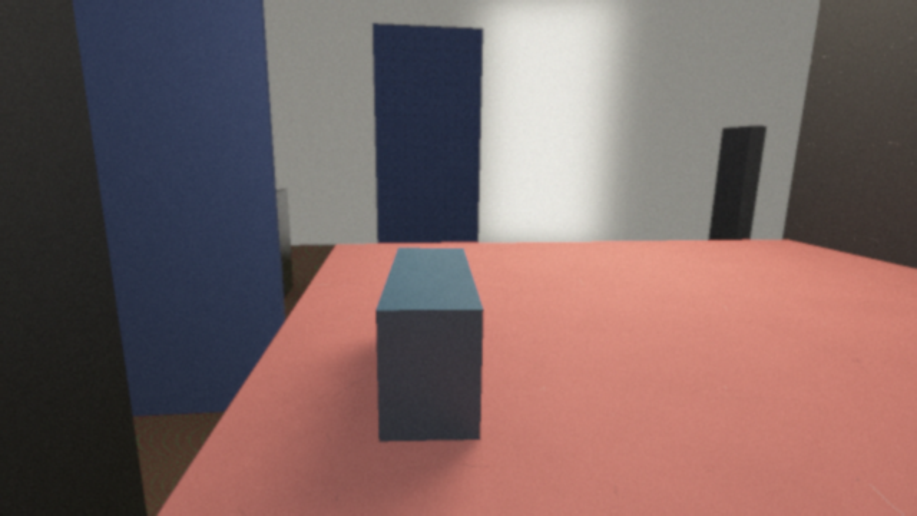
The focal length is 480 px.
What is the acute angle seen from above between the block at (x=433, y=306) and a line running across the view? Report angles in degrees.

87°

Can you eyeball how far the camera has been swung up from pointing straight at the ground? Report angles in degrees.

78°

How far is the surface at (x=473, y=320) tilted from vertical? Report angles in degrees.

0°

